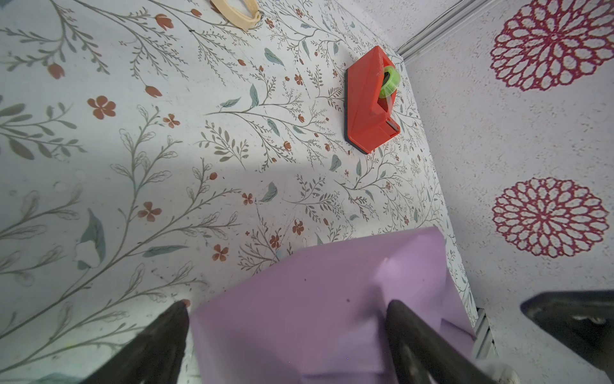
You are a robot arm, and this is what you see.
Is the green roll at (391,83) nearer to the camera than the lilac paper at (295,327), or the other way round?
The lilac paper
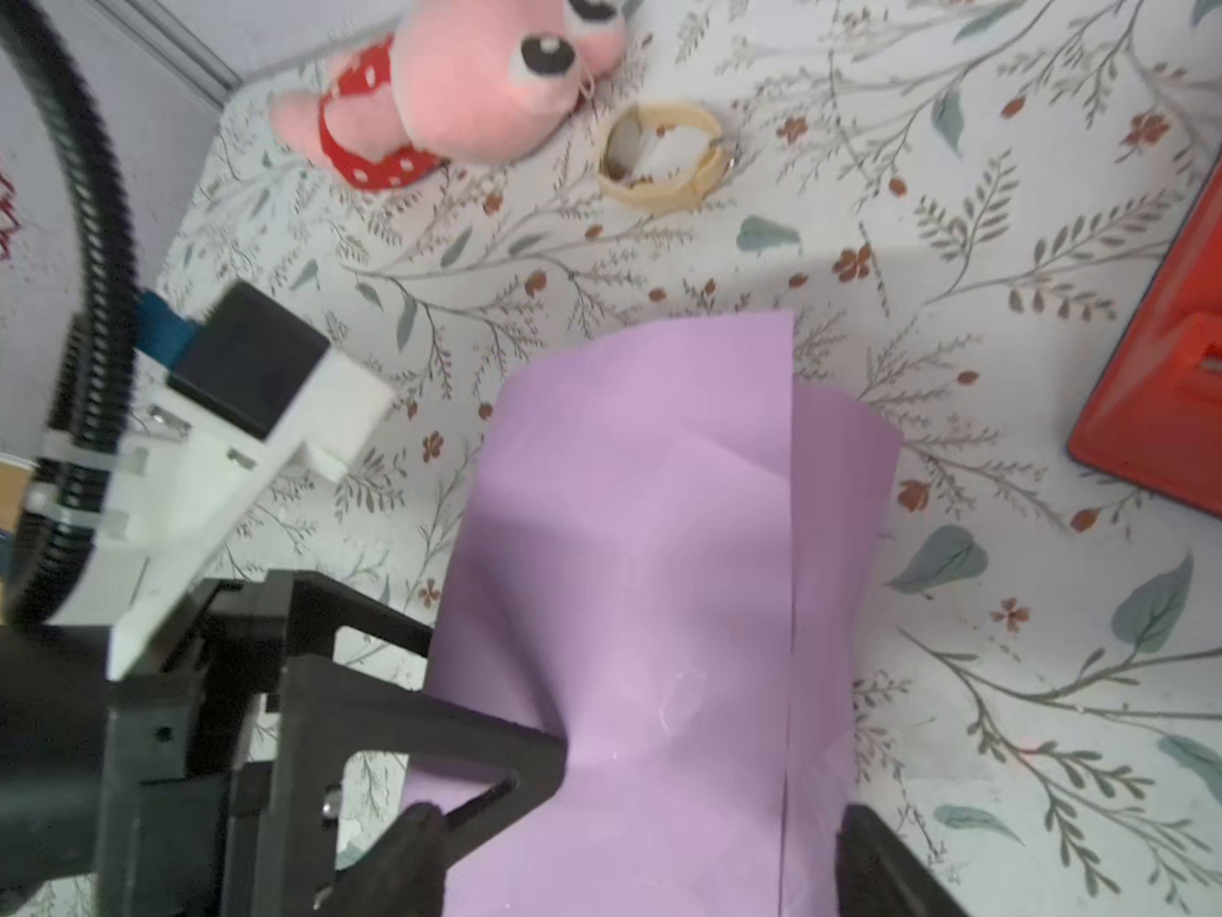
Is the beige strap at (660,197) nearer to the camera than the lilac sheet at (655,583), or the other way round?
The lilac sheet
